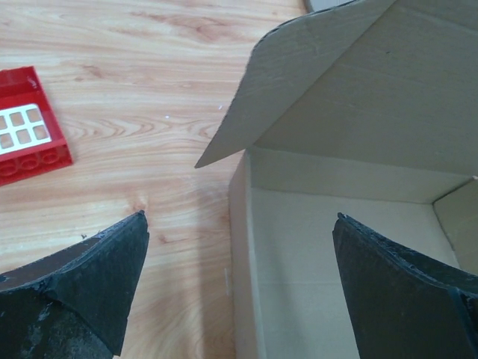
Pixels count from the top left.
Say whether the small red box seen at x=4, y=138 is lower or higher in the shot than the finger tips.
higher
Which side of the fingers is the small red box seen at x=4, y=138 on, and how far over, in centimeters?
left by 21.6
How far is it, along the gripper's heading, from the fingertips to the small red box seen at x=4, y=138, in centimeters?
13.1
